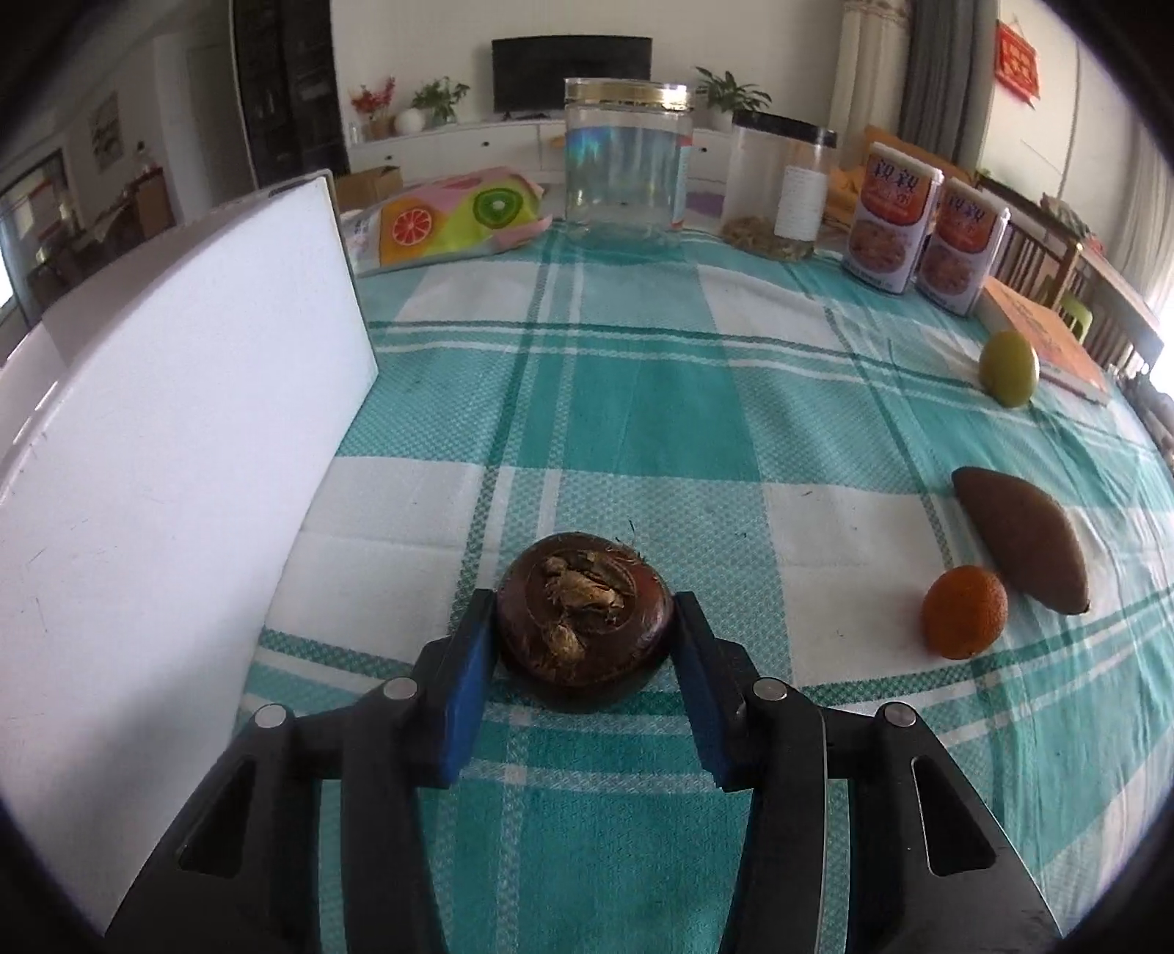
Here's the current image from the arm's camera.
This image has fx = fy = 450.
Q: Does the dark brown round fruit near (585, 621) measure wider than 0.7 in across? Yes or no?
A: Yes
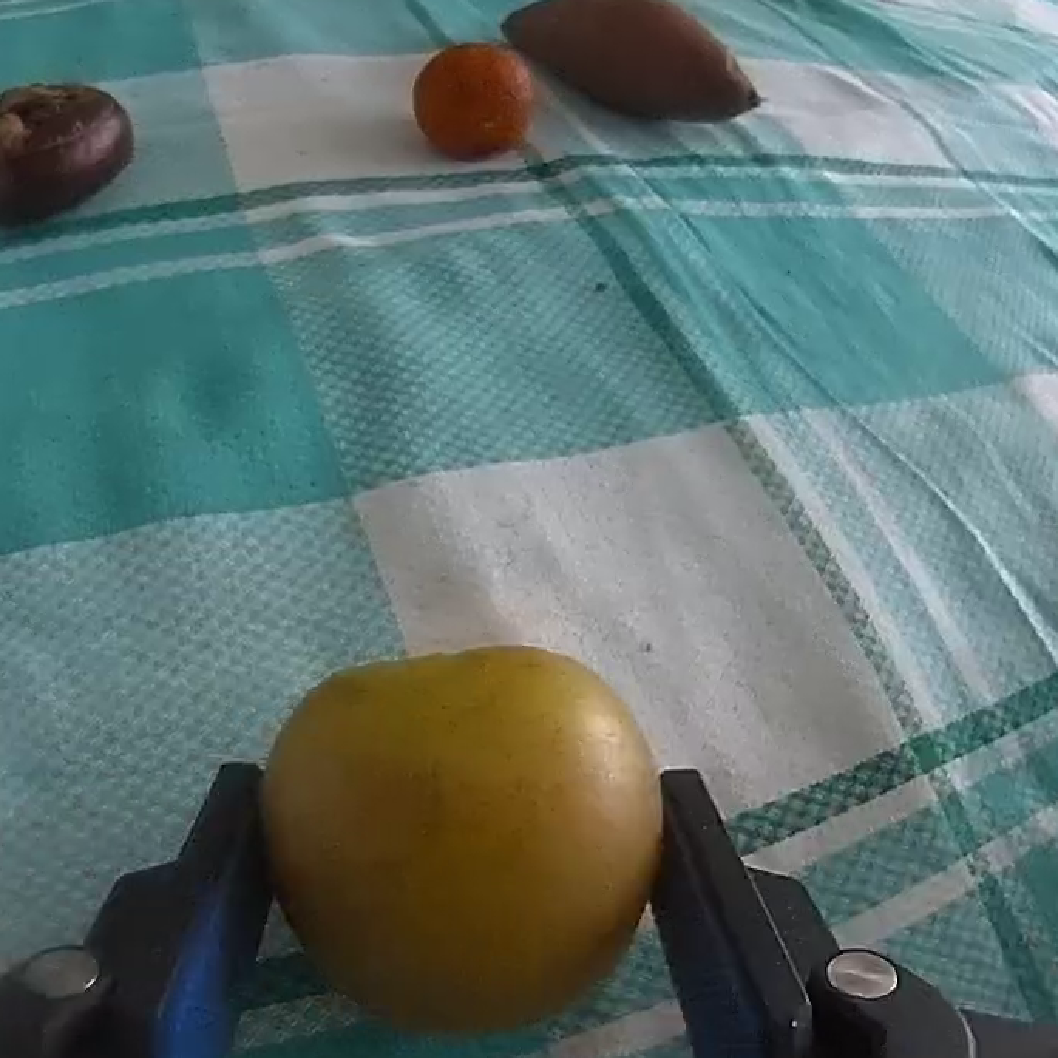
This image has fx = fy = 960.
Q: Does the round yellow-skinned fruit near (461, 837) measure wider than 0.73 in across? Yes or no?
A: Yes
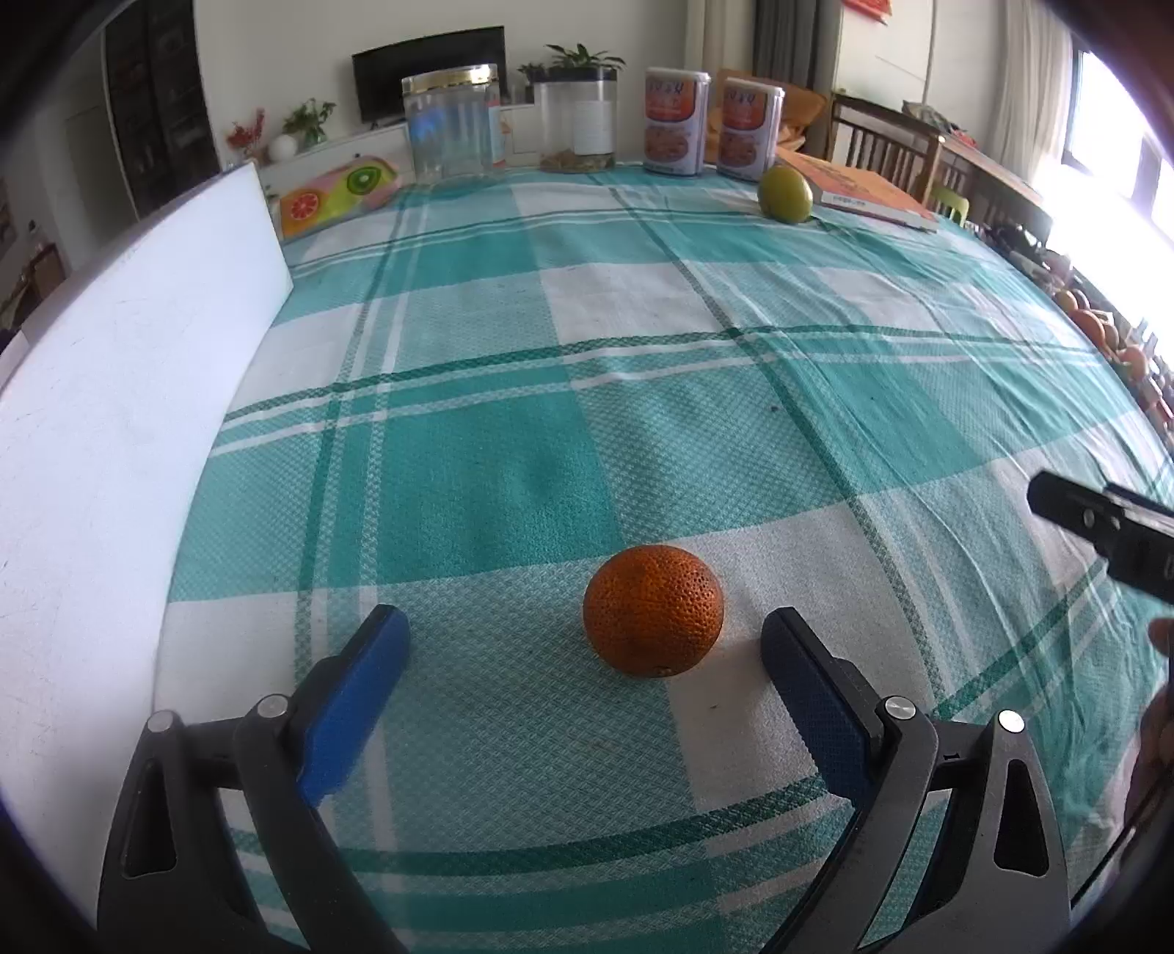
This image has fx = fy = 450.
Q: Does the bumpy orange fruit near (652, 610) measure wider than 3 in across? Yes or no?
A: No
